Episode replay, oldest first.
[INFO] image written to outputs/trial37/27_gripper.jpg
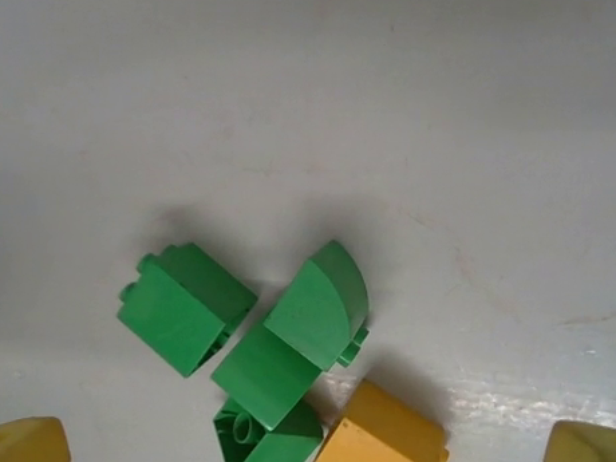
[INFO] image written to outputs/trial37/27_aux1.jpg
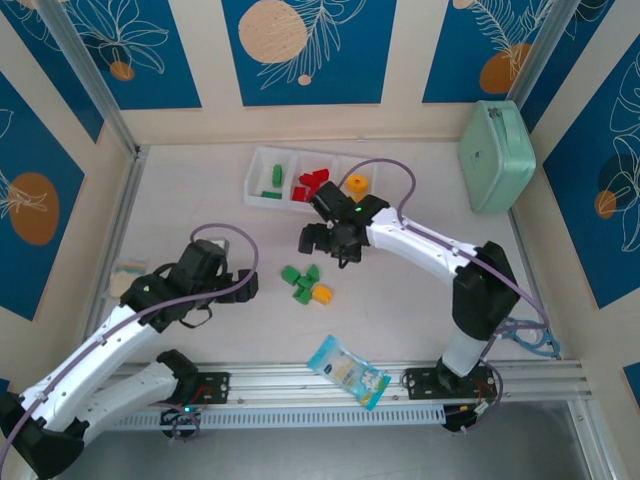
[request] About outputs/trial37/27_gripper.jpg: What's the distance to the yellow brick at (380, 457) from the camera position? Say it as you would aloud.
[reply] eighteen centimetres
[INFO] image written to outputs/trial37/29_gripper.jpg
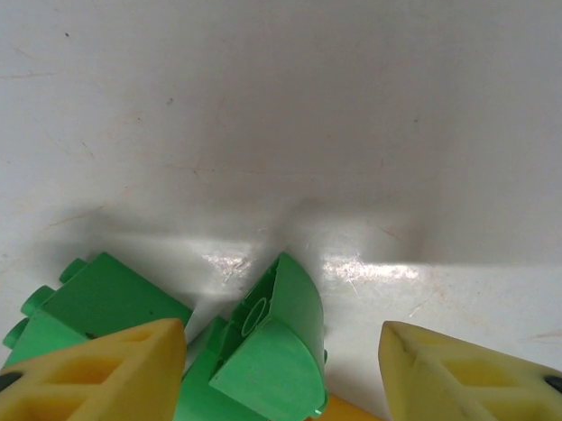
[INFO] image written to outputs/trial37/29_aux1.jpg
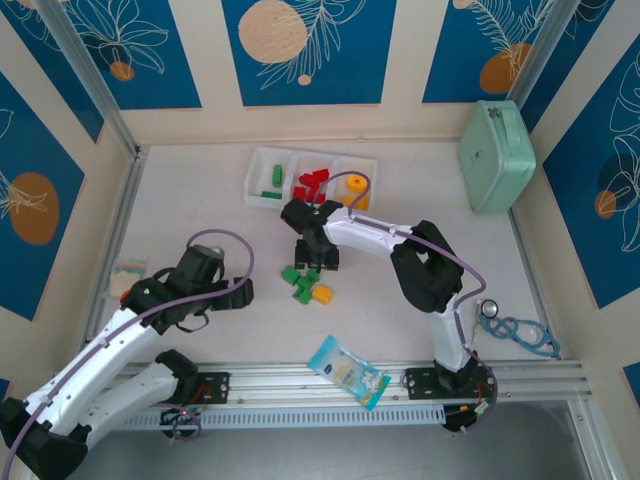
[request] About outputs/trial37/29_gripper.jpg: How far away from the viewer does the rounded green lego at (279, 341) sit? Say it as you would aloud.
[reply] nine centimetres
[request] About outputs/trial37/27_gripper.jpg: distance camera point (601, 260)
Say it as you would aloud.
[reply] eighteen centimetres
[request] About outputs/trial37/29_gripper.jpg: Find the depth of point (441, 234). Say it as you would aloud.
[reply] eleven centimetres
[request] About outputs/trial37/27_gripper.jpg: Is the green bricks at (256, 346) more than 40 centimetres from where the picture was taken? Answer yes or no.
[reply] no
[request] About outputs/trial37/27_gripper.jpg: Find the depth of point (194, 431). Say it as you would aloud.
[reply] twenty-four centimetres
